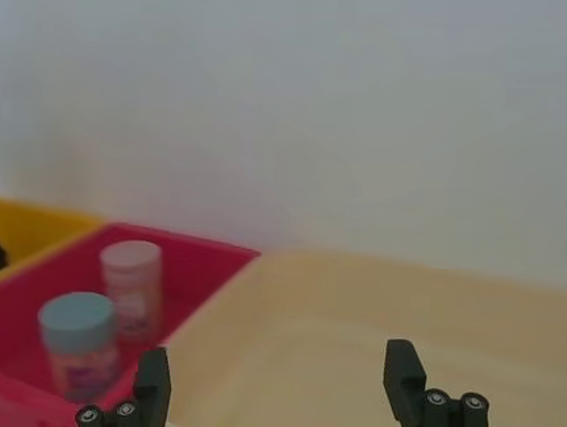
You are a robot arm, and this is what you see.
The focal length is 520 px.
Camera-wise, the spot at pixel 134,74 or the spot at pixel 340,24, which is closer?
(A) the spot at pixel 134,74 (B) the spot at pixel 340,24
B

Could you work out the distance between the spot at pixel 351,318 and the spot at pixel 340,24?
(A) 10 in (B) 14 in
A

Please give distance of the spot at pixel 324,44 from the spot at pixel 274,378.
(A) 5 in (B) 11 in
B

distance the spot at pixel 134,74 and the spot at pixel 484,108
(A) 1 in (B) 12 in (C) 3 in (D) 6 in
B

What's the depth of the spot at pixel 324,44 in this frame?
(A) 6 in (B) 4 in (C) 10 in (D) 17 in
D

